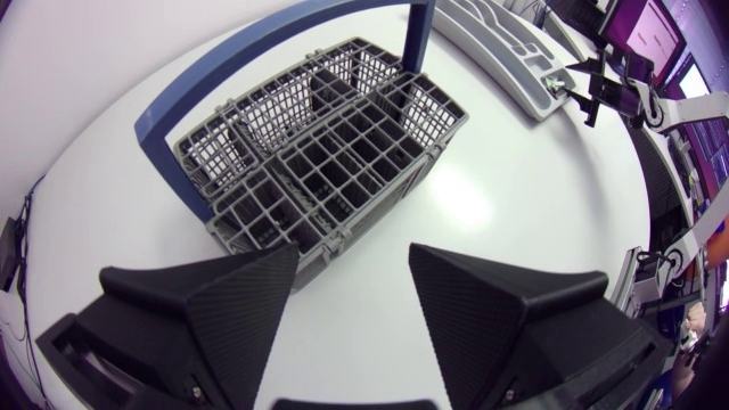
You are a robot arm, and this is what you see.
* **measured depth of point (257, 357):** 6.6 cm
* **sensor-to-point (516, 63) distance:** 40.2 cm
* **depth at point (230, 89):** 36.2 cm
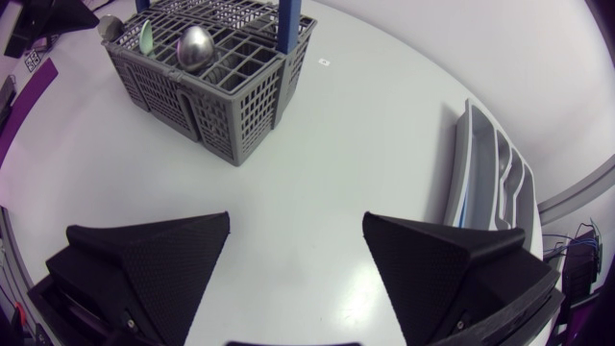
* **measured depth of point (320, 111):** 29.7 cm
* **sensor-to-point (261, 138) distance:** 25.0 cm
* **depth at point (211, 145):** 22.4 cm
